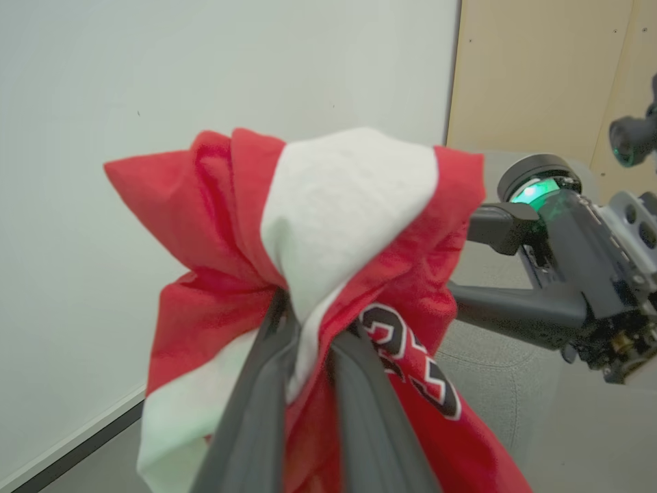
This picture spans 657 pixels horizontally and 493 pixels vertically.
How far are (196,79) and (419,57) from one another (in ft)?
3.21

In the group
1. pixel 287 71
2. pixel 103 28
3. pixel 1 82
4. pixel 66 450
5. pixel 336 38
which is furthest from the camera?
pixel 336 38

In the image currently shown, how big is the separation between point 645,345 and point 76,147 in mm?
664

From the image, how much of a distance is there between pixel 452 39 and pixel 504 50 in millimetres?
220

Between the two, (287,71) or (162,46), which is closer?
(162,46)

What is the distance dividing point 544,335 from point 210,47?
723 mm

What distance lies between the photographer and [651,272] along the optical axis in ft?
0.45

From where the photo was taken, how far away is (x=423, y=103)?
4.700 feet

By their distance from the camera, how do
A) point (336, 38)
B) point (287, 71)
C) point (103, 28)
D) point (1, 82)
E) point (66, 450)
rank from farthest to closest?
point (336, 38)
point (287, 71)
point (66, 450)
point (103, 28)
point (1, 82)

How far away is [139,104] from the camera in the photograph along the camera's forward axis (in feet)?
1.83

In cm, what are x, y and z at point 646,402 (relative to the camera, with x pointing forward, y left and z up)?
(71.3, -67.6, -33.2)

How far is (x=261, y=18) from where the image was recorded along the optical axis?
0.71 meters

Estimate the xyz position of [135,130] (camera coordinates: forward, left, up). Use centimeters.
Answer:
(56.1, 33.7, 20.3)

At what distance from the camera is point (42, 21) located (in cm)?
42.8

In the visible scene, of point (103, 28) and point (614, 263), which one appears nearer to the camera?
point (614, 263)

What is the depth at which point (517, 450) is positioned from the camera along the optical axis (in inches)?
15.77

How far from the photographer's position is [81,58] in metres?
0.48

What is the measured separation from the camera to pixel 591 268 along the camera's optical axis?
15.0cm

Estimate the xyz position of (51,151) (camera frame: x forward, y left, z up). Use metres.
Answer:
(0.470, 0.418, 0.145)

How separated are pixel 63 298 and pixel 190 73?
46.6 centimetres

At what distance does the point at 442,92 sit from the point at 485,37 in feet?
0.84

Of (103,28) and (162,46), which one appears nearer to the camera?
(103,28)

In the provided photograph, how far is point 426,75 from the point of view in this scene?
1.40 m
